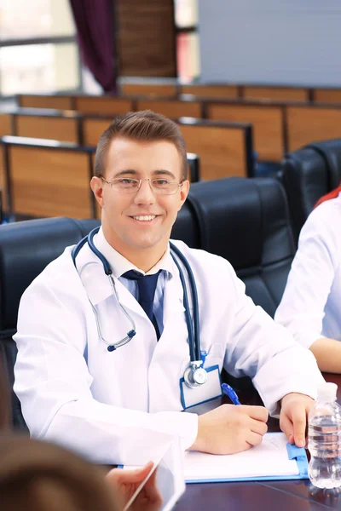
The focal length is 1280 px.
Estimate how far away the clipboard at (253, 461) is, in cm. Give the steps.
Endpoints: (183, 460), (306, 455)
Real size: about 19.0 cm
Size in the image = sqrt((306 - 183)^2 + (460 - 455)^2) = 123 px
Depth = focal length * real size / size in the image = 1280 * 19.0 / 123 = 197.7 cm
